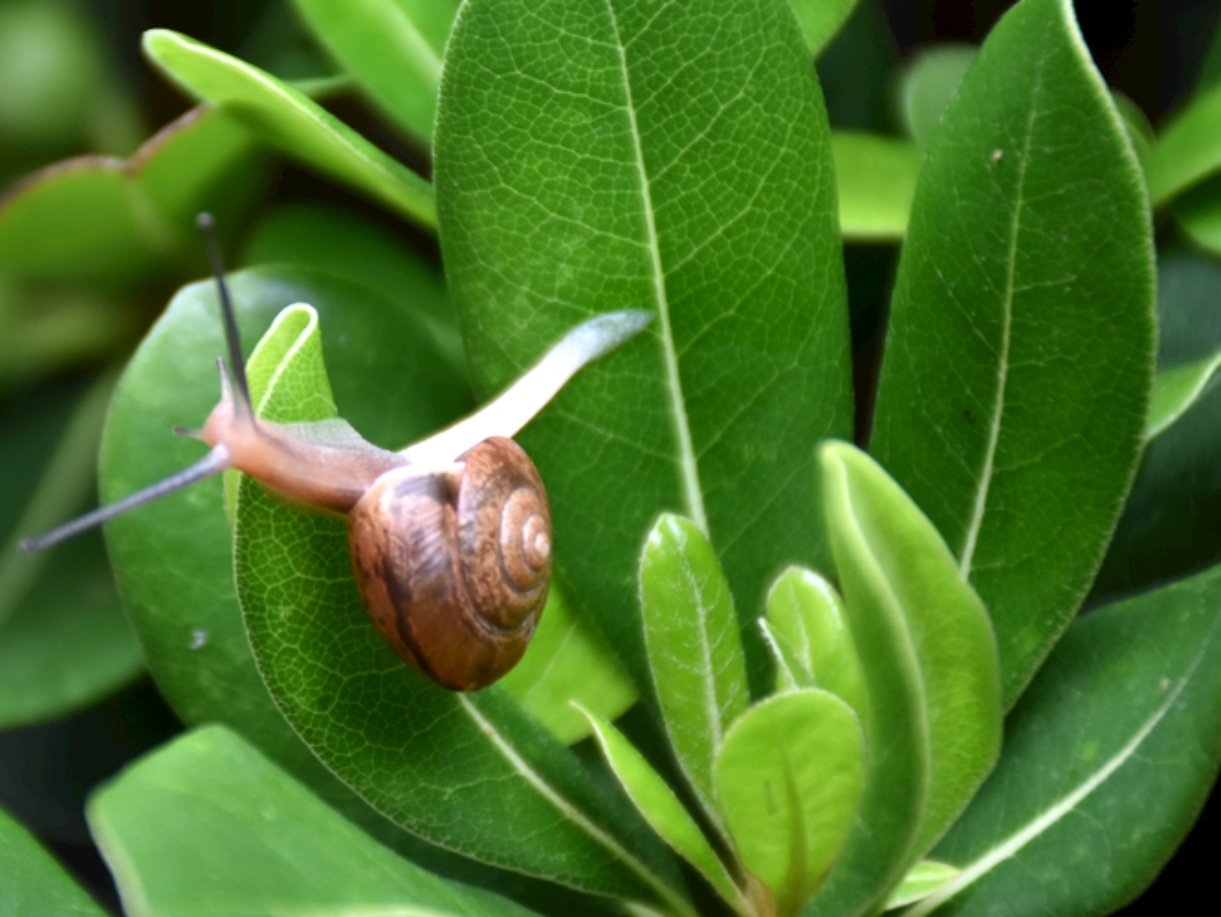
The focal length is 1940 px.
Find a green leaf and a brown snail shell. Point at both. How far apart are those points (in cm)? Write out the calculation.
Green leaf: at (648, 228), depth ≈ 12.8 cm
Brown snail shell: at (455, 562), depth ≈ 11.6 cm
Difference in the image plane ≈ 2.5 cm
Depth difference = 12.8 − 11.6 = 1.2 cm
Total distance = √(difference in the image plane² + depth difference²) = √(2.5² + 1.2²) = 2.8 cm
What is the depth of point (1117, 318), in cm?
11.9
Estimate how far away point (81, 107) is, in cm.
18.5
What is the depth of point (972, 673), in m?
0.116
